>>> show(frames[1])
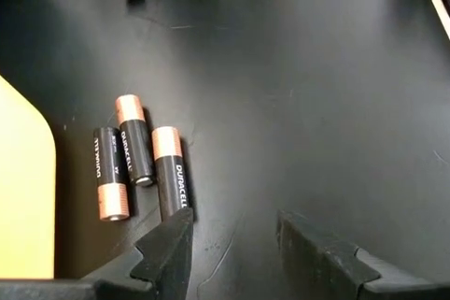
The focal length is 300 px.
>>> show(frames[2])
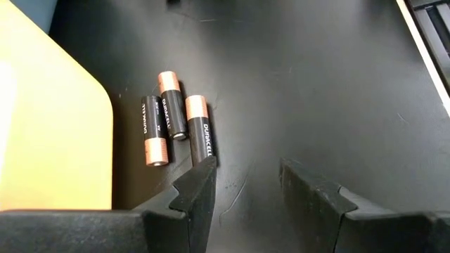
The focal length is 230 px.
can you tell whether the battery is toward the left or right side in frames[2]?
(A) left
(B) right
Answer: A
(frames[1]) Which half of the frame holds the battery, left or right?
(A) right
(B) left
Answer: B
